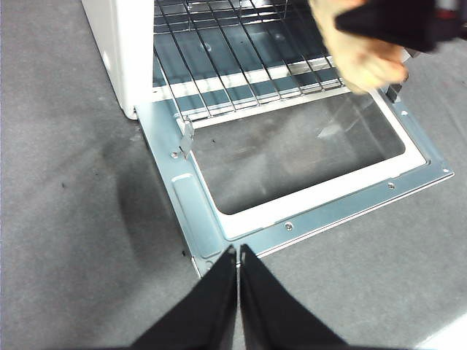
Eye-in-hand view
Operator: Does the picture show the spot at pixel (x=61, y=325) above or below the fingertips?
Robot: Below.
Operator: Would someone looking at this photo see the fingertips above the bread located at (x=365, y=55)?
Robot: No.
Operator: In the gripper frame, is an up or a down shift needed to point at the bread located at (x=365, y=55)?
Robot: Up.
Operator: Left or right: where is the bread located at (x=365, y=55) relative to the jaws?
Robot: Right.
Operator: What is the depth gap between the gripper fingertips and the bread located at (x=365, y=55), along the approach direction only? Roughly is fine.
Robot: 7 inches.
